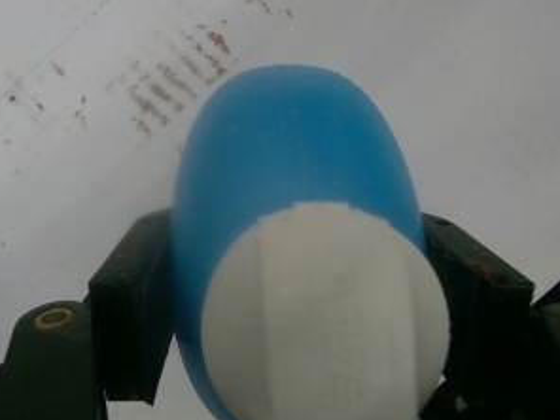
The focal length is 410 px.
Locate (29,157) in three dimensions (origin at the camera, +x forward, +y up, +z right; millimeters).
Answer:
(227, 30, -146)

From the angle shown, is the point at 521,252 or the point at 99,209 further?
the point at 521,252

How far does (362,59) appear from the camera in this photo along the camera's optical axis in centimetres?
24.2

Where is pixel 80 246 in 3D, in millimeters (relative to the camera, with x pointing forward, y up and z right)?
(231, -22, -117)

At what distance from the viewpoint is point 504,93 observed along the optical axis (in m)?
0.250

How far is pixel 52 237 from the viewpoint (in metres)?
0.229

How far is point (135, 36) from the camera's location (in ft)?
0.756

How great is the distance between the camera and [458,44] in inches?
9.70

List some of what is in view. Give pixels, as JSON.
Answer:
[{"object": "blue bottle", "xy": [294, 175]}]

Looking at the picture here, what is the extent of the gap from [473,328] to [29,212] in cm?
23.7

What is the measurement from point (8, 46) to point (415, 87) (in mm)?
238

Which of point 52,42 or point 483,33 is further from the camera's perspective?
point 483,33

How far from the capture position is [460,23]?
0.246m

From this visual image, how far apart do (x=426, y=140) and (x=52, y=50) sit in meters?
0.224

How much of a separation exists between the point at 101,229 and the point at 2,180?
6.5cm

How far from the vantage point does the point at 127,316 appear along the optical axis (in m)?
0.069

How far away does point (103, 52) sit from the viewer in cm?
22.9
